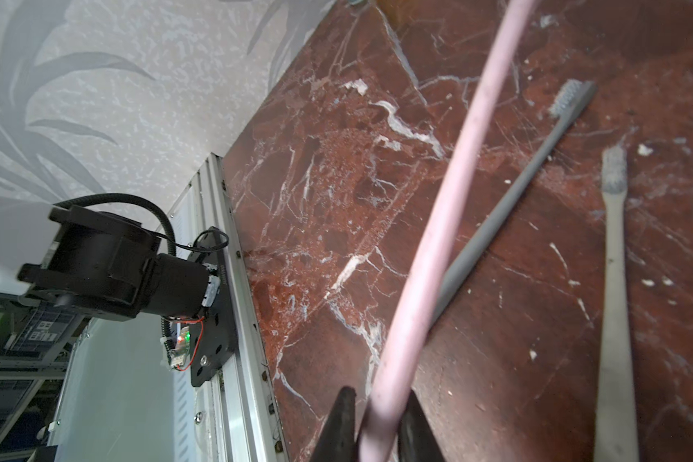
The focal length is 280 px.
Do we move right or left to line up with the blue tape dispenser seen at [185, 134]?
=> not in this picture
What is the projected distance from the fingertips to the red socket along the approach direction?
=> no red socket in view
